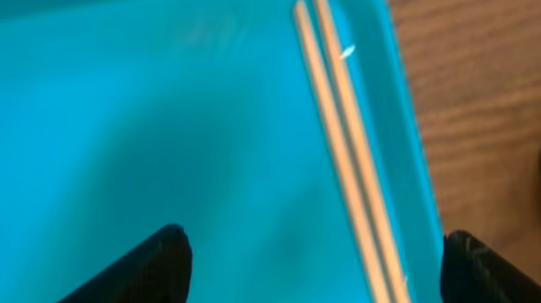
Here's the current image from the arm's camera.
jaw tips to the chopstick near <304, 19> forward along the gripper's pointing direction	0.118 m
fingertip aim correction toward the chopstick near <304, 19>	0.006 m to the left, 0.014 m up
